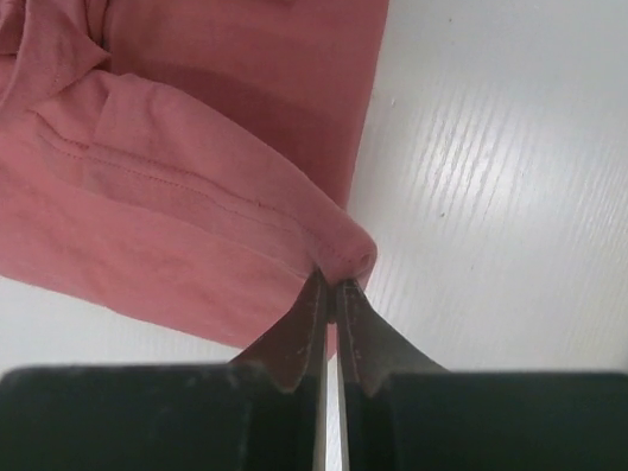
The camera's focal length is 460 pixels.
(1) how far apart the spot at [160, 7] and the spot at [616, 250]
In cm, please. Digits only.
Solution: 27.8
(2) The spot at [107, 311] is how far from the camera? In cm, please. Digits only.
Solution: 31.0
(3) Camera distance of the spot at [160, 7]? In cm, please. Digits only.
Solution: 24.2
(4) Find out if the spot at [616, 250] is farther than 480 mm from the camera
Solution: No
